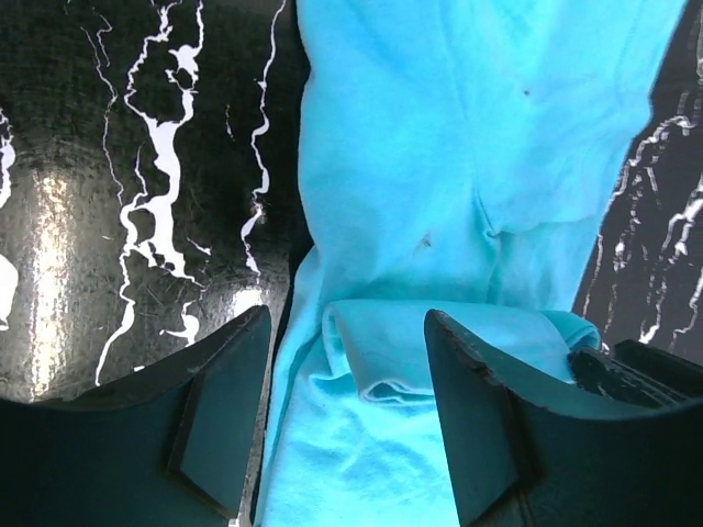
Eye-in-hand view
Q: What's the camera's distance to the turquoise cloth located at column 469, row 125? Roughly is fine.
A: I'd estimate 8 in.
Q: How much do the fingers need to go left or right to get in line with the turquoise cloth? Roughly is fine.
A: Probably 2 in to the right.
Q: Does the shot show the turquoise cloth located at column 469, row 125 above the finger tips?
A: Yes.
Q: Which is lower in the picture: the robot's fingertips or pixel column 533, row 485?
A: In the picture, pixel column 533, row 485 appears lower than the robot's fingertips.
